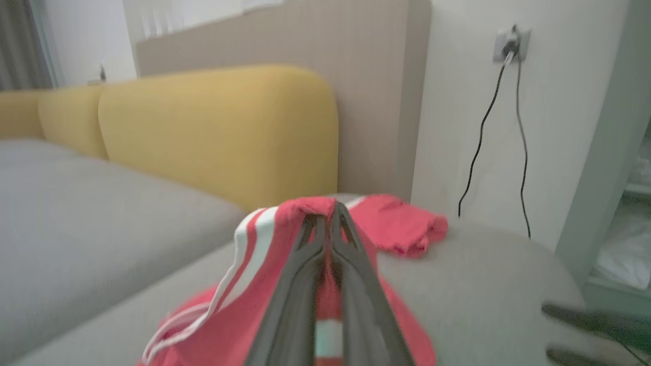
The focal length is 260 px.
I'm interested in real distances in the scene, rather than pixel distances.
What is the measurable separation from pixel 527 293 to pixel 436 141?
698 mm

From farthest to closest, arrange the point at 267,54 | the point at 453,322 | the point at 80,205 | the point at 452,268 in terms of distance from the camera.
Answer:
the point at 267,54, the point at 80,205, the point at 452,268, the point at 453,322

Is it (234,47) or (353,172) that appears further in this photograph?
(234,47)

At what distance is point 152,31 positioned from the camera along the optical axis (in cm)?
140.8

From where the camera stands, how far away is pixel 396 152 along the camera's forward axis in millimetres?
762

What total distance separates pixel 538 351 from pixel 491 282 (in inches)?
3.82

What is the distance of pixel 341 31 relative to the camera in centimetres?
74.9

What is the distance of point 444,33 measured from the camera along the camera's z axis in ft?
2.713

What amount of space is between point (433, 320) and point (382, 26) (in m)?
0.696

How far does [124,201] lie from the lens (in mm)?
621

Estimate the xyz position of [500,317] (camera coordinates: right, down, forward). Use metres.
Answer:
(0.201, 0.154, 0.282)

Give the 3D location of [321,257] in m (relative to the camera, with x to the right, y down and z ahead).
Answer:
(-0.001, 0.023, 0.080)

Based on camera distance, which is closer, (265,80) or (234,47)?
(265,80)

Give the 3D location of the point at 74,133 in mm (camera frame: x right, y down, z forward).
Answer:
(-1366, -269, 1358)

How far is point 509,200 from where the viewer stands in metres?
0.856

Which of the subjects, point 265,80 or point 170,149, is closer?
point 265,80

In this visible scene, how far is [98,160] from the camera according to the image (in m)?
1.034

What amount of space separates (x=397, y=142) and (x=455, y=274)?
1.556ft

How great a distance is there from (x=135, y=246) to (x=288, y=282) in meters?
0.524

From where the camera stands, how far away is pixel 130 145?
1.030 metres

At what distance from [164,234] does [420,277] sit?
0.472 m

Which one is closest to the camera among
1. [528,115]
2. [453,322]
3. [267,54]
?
[453,322]

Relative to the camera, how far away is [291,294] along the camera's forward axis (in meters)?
0.064
